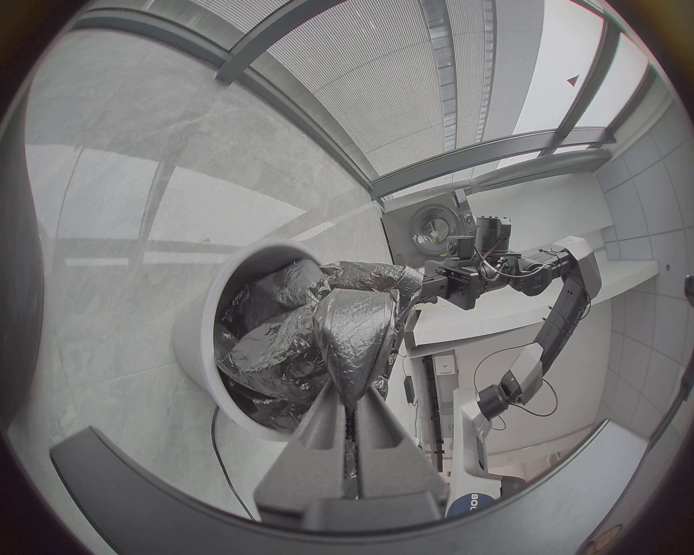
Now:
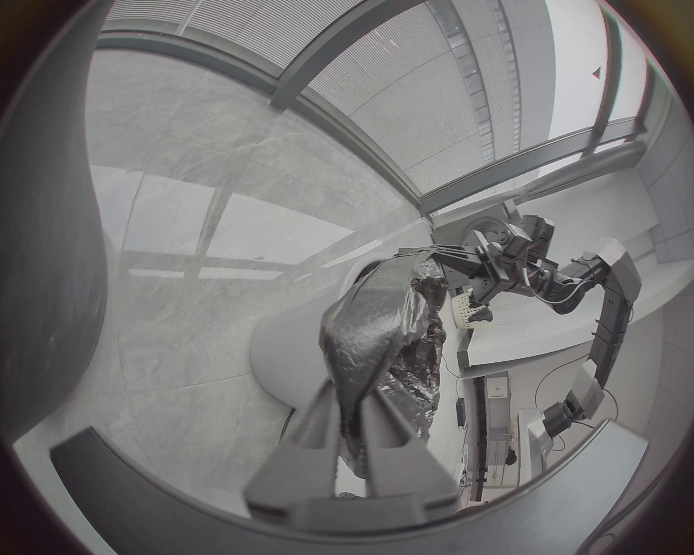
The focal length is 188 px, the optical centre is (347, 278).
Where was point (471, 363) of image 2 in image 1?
[417, 343]
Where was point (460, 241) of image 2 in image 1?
[409, 226]
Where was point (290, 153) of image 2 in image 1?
[227, 130]
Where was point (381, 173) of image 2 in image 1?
[332, 154]
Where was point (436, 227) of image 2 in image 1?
[386, 211]
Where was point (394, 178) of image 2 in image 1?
[346, 160]
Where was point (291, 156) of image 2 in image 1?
[229, 133]
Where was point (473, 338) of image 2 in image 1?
[419, 319]
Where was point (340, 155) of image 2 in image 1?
[287, 133]
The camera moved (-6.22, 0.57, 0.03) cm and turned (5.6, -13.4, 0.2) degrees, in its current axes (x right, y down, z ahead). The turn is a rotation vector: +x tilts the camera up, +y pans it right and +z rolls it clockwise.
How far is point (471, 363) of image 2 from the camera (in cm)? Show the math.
Match in image 1: (417, 343)
Lens distortion: too large to triangulate
Depth ≈ 127.1 cm
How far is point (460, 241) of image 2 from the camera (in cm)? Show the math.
Match in image 1: (409, 226)
Lens distortion: too large to triangulate
Depth ≈ 150.5 cm
